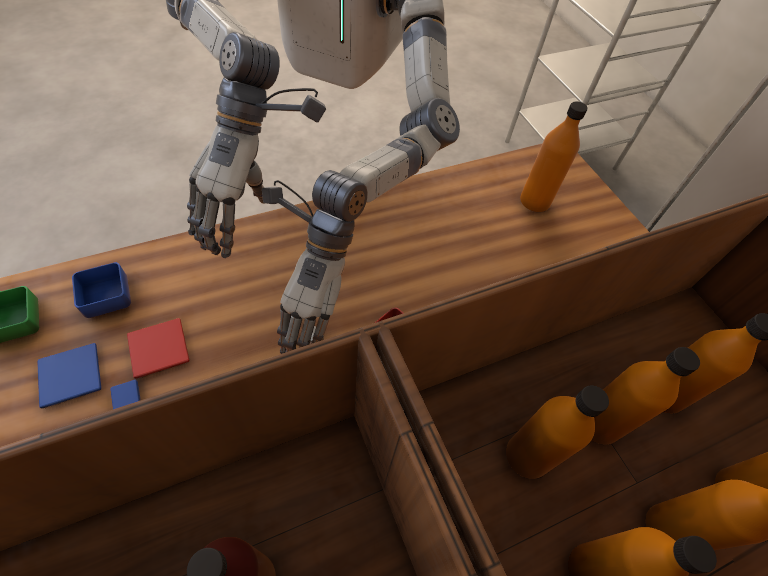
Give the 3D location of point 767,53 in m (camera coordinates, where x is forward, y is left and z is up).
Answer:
(2.171, -1.721, 1.052)

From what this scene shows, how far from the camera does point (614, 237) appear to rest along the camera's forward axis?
3.459 feet

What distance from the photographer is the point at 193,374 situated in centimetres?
81.5

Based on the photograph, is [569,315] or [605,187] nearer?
[569,315]

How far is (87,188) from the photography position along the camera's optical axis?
6.911 feet

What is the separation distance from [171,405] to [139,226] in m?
1.739

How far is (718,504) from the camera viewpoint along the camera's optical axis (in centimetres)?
57.6

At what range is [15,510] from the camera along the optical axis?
56.3 cm

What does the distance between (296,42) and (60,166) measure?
1706 millimetres

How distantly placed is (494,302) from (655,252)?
28.7 centimetres

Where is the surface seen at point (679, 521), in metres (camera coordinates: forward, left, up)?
(0.641, -0.391, -0.309)

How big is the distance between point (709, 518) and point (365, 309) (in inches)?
23.16

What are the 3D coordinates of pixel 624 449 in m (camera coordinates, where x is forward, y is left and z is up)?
(0.779, -0.387, -0.260)

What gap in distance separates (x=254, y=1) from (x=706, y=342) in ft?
10.840

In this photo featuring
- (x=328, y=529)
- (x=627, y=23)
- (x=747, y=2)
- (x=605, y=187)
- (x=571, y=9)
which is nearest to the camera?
(x=328, y=529)

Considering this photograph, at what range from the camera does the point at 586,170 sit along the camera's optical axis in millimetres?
1170

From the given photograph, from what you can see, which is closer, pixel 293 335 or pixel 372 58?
pixel 293 335

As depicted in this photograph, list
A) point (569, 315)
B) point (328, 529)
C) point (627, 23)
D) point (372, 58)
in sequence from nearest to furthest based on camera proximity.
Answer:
1. point (328, 529)
2. point (569, 315)
3. point (372, 58)
4. point (627, 23)

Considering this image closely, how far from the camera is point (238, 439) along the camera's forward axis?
662 mm

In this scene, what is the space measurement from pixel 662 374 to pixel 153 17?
334.1 centimetres

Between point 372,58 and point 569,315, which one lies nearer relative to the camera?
point 569,315

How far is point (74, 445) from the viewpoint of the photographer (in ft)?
1.628

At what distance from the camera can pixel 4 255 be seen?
1.886 m
